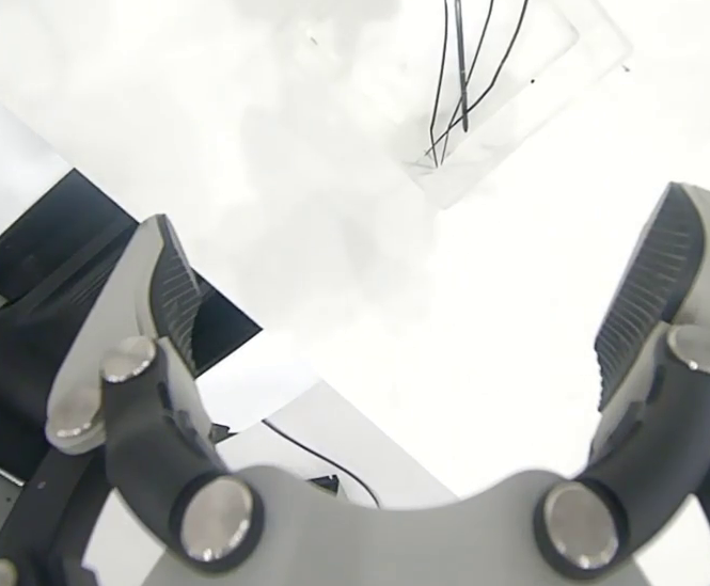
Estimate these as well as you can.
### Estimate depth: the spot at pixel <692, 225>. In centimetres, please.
Somewhere near 8.4 centimetres.

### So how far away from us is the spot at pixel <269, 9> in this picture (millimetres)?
About 182 millimetres.

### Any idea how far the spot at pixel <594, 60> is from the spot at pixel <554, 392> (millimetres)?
Best guess: 197 millimetres.

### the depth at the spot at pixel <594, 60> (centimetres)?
Around 18.2 centimetres.

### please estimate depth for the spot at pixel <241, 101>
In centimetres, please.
20.7 centimetres.

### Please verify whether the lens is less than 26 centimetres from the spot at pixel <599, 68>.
Yep.

